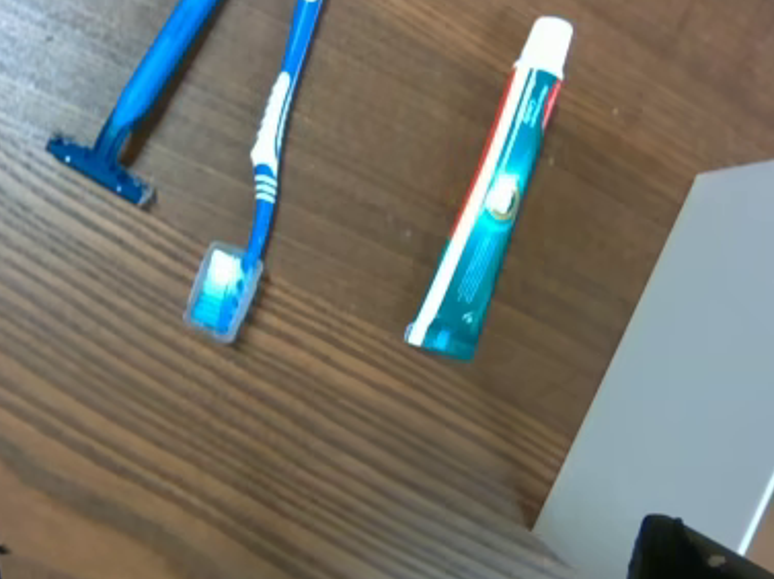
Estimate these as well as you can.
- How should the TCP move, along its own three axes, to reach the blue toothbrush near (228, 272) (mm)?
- left by 34 mm; down by 30 mm; forward by 173 mm
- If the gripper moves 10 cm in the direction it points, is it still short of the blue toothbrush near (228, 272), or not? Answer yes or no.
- yes
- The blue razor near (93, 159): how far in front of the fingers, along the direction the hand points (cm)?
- roughly 18.5 cm
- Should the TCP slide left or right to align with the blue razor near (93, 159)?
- left
